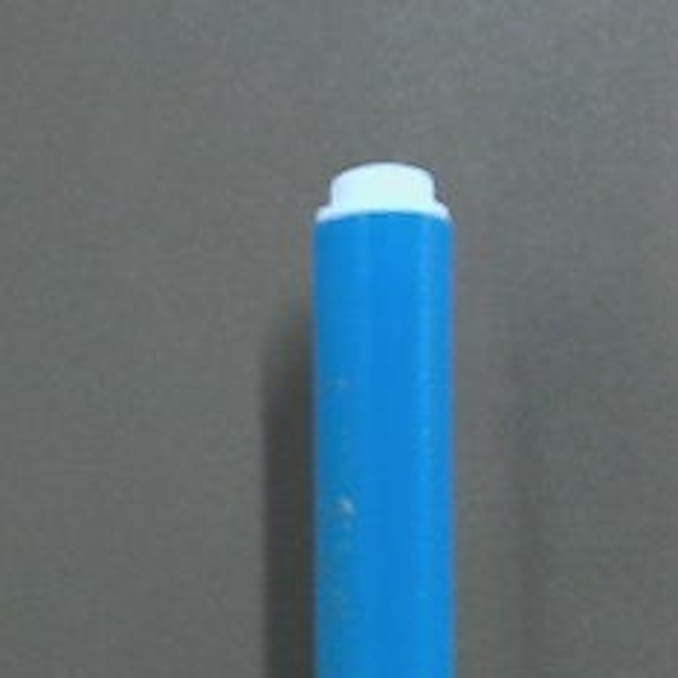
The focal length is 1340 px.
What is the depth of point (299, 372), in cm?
17.3
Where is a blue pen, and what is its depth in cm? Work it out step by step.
Location: (383, 230)
Edges: (320, 646), (450, 646)
Size in pixels = 450 − 320 = 130 px
Actual size ≈ 1.4 cm
Distance = focal length × actual size / size in pixels = 1340 × 1.4 / 130 = 14.4 cm
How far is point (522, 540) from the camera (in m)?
0.172
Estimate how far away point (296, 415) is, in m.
0.173
